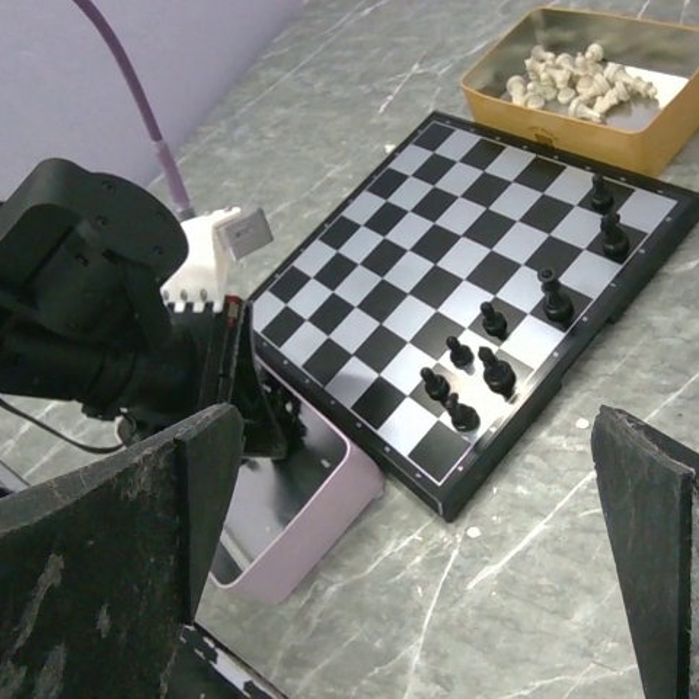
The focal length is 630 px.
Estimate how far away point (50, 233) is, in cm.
26.8
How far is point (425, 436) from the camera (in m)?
0.41
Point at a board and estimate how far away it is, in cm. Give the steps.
Location: (468, 214)
Edge pixels: (338, 424), (560, 153)
Apparent span = √((560 − 338)² + (424 − 153)²) = 350 px
Real span ≈ 27.5 cm
Depth = focal length × real span / apparent span = 630 × 27.5 / 350 = 49.5 cm
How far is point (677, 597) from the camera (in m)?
0.10
